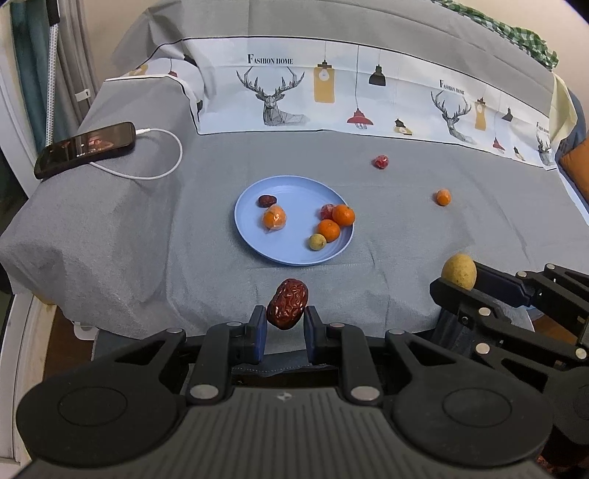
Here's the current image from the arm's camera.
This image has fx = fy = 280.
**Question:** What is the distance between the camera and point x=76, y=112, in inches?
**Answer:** Roughly 24.5 inches.

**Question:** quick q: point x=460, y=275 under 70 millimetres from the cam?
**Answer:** Nope

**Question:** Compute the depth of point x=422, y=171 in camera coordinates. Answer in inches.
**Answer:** It's 23.9 inches away.

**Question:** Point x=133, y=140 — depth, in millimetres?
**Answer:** Its depth is about 316 millimetres.

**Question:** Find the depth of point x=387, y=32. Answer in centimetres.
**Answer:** 58.6 centimetres.

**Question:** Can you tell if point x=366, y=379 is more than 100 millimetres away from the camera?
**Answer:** Nope

